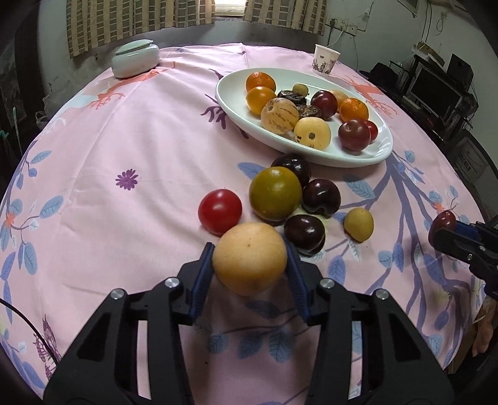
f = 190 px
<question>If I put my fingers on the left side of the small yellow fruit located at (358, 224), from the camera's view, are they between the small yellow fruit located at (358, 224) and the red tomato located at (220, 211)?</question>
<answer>yes</answer>
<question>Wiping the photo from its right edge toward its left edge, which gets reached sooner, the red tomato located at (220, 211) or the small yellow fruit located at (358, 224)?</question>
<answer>the small yellow fruit</answer>
